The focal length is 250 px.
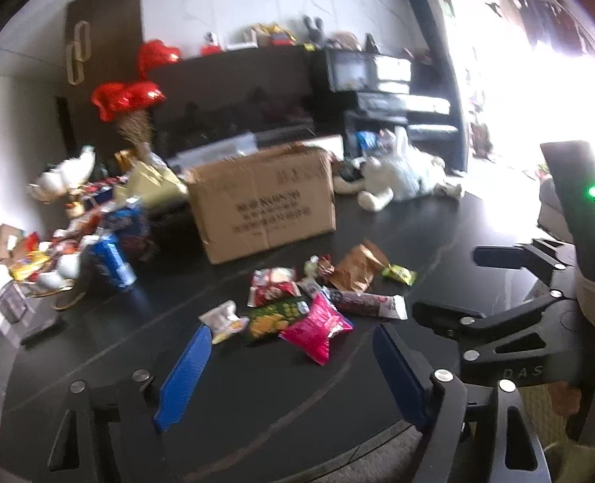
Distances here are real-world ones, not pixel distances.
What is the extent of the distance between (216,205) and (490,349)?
1.198ft

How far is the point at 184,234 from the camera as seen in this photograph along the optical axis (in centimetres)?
48.4

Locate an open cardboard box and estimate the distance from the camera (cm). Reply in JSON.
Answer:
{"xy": [264, 203], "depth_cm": 38.4}

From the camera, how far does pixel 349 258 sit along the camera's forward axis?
0.34 metres

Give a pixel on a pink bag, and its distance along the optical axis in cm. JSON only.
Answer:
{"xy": [315, 326], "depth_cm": 24.0}

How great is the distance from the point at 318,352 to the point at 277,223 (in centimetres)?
23.2

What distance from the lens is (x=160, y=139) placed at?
1.40 meters

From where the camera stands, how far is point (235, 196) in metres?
0.36

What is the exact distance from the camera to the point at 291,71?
5.064 ft

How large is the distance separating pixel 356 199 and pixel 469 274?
1.076 ft

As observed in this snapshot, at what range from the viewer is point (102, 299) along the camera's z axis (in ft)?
1.18

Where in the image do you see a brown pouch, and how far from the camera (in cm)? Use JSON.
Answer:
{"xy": [356, 267], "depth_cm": 31.7}

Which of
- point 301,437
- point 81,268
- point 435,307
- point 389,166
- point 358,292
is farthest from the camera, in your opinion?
point 389,166

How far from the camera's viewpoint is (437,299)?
28.6 centimetres

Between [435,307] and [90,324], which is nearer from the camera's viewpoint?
[435,307]

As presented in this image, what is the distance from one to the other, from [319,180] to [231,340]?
27.9 centimetres

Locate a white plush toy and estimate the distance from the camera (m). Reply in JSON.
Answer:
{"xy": [399, 176], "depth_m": 0.513}

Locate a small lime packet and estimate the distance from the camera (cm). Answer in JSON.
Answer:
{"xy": [399, 275], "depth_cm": 32.1}

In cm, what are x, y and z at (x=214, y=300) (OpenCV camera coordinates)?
(-12.1, 8.4, 33.8)

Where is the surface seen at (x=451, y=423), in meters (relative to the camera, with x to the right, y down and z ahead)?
(0.044, 0.050, 0.045)

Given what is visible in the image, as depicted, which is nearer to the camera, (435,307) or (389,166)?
(435,307)

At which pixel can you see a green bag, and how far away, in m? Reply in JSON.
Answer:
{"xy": [272, 319], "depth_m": 0.283}

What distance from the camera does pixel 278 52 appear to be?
1418mm
